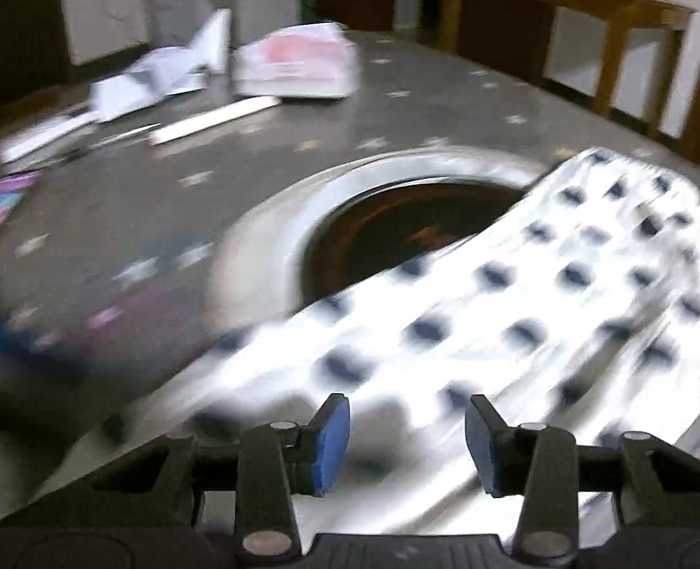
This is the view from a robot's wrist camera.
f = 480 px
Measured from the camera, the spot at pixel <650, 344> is 0.204 m away.
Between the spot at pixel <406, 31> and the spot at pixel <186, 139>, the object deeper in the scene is the spot at pixel <406, 31>.
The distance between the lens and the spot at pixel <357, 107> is 0.489 m.
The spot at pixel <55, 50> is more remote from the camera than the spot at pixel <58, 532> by 2.543 m.
